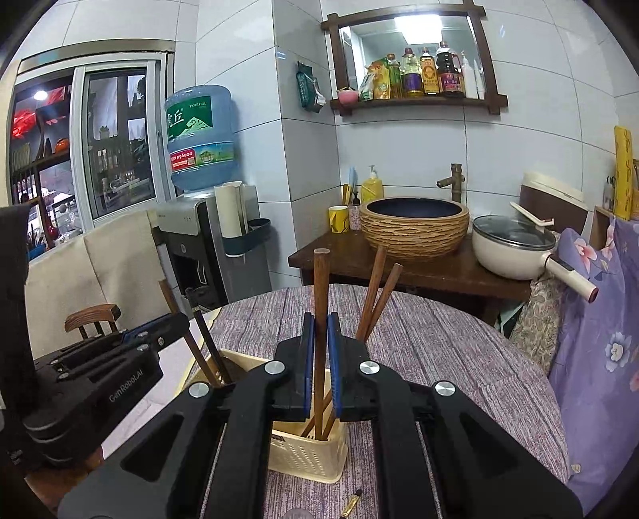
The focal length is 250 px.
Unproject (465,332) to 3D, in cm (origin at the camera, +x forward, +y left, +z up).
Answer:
(40.3, -28.1, -14.5)

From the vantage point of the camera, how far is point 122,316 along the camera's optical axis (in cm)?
71.6

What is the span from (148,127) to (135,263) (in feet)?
1.88

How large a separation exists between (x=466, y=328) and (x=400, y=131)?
33.01 inches

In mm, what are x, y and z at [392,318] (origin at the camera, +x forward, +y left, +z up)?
(479, -147, -125)

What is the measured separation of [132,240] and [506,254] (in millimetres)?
1233

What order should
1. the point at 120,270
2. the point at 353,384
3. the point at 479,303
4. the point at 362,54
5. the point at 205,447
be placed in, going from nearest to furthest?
the point at 205,447, the point at 353,384, the point at 479,303, the point at 120,270, the point at 362,54

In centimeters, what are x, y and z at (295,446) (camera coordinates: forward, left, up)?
(14.6, 1.9, -14.4)

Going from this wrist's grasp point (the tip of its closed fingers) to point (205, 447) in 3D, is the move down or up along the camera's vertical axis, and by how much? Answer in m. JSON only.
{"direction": "down", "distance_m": 0.017}

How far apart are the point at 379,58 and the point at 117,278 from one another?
1419 mm

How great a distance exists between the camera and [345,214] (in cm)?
102.1

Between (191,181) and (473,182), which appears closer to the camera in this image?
(191,181)

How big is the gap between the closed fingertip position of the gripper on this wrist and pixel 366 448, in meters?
0.23

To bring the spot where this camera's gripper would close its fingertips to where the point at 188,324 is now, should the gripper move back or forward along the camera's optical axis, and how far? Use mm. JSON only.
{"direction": "forward", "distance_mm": 33}

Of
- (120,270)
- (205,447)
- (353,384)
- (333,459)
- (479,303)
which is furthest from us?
(120,270)

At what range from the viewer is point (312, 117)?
86.8cm

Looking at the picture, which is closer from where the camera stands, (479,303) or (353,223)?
(479,303)

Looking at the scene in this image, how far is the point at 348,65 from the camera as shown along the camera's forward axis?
87.9 centimetres

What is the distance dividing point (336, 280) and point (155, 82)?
115.2 centimetres

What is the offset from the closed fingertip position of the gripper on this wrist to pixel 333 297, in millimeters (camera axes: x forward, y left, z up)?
(449, -29, -57)

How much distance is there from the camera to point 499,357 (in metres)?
0.32

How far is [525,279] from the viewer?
0.50m

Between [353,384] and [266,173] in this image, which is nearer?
[353,384]

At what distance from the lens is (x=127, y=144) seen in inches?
28.18

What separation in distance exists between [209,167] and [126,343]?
2.500 ft

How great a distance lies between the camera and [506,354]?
0.32m

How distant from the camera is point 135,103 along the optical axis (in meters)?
0.67
